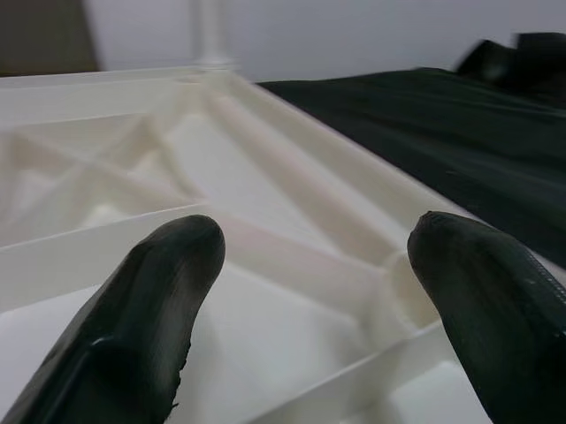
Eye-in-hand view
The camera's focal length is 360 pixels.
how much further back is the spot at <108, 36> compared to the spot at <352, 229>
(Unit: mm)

Roughly 235 mm

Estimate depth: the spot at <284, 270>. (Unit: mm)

Roughly 177 mm

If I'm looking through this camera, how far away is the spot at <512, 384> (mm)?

Roughly 64 mm

